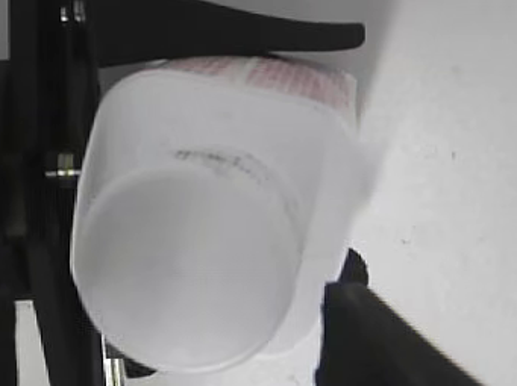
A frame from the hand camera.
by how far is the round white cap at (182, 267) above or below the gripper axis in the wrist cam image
up: 0.4 in
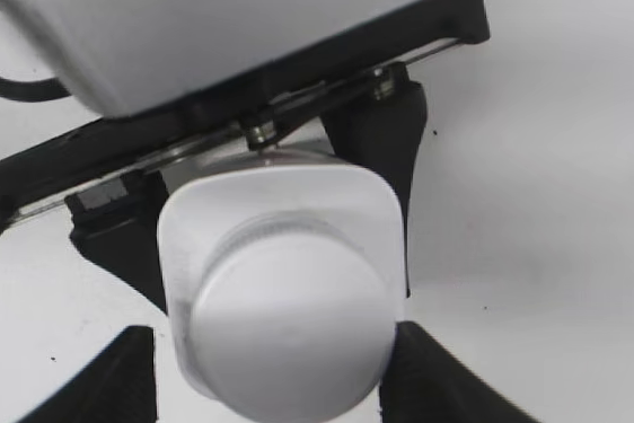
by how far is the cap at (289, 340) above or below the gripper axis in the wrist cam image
up: 0.6 in
